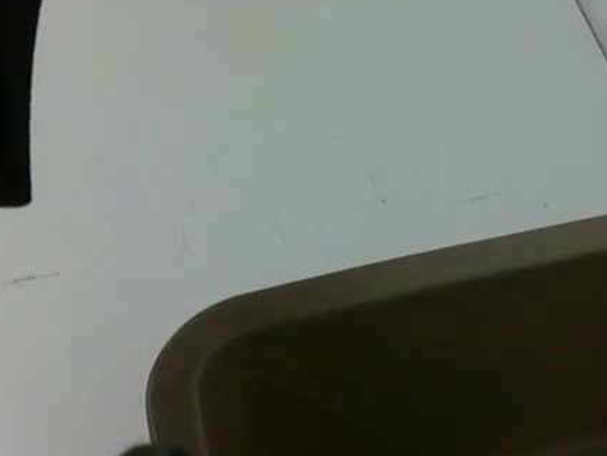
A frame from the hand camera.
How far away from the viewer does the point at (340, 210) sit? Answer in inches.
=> 21.6 inches
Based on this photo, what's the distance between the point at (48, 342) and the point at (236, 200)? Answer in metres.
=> 0.098 metres
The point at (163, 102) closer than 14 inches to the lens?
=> No
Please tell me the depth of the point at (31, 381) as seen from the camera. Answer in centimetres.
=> 49.2 centimetres
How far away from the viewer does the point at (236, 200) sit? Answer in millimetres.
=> 551 millimetres
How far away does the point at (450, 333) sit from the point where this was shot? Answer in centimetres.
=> 40.8 centimetres
